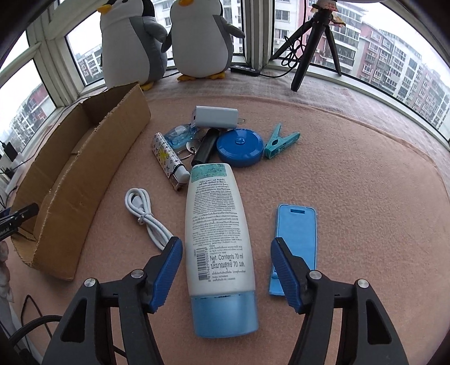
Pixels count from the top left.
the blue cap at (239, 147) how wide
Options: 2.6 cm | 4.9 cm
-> 4.9 cm
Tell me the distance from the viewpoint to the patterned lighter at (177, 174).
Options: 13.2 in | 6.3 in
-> 6.3 in
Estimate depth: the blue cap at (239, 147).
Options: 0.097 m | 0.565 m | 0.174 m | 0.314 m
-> 0.174 m
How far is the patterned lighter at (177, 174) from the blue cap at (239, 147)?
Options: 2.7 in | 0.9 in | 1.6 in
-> 2.7 in
